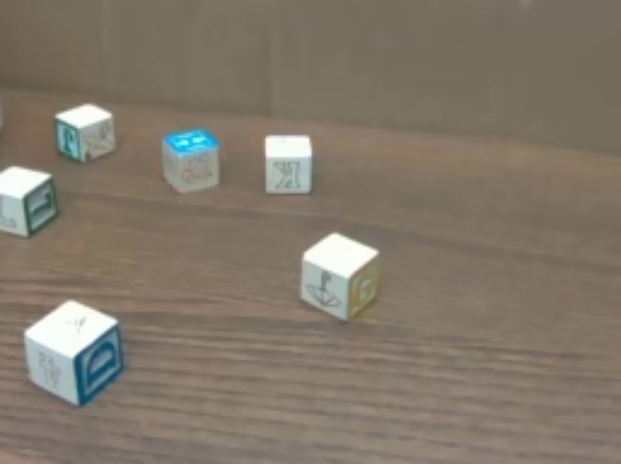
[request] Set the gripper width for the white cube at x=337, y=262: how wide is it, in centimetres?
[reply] 3.9
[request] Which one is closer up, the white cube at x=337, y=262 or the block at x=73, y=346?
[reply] block
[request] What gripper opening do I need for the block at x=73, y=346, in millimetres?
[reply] 45
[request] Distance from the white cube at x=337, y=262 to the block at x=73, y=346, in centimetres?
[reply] 13.6
